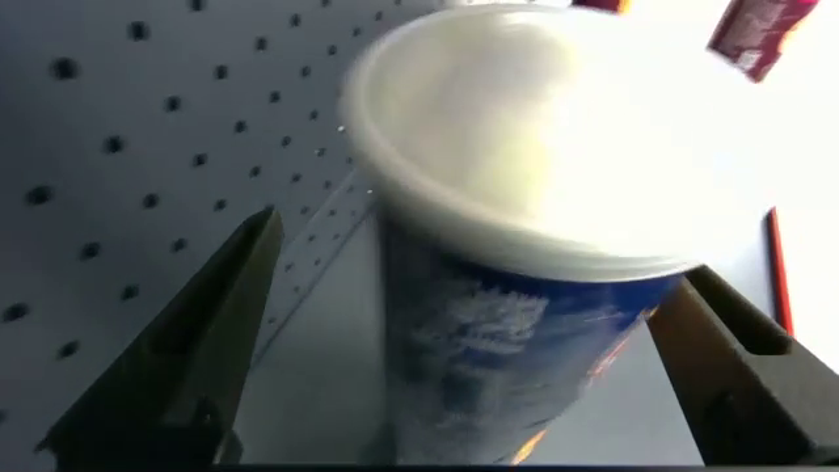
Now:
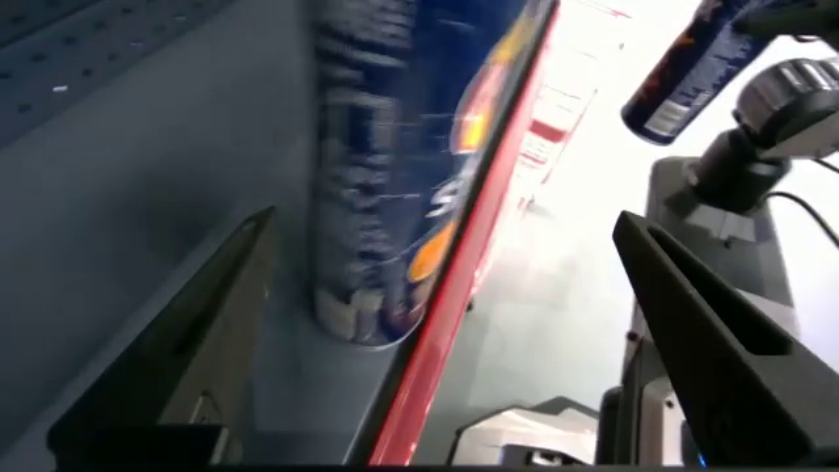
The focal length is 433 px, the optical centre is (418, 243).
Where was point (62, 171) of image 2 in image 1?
[311, 398]
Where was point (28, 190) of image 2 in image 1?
[284, 430]
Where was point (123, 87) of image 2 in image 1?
[343, 269]
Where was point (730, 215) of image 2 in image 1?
out of view
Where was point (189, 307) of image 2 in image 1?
on the gripper
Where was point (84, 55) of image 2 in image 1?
[313, 248]
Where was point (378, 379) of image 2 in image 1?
out of view
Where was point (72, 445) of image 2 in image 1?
on the gripper
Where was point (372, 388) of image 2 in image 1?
out of view
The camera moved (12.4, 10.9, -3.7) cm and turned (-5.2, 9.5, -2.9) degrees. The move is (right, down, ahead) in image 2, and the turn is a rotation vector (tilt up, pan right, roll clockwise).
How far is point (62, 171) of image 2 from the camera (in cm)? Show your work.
Same point in image 1: (311, 398)
Lens distortion: small
With the camera's turn undone = (311, 398) rotated by (5.2, -9.5, 2.9) degrees = (228, 355)
Parallax in y = 355 − 171 = 184 px
Pixels from centre = 355 − 243 = 112 px
Depth = (focal length × move down − pixels from centre × move ahead) / parallax = (433 × 10.9 − 112 × (-3.7)) / 184 = (4719.7 − (-414.4)) / 184 = 5134.1 / 184 = 27.9 cm
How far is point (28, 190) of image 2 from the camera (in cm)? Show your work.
Same point in image 1: (284, 430)
Lens distortion: small
With the camera's turn undone = (284, 430) rotated by (5.2, -9.5, 2.9) degrees = (198, 387)
Parallax in y = 387 − 190 = 197 px
Pixels from centre = 387 − 243 = 144 px
Depth = (focal length × move down − pixels from centre × move ahead) / parallax = (433 × 10.9 − 144 × (-3.7)) / 197 = (4719.7 − (-532.8)) / 197 = 5252.5 / 197 = 26.7 cm
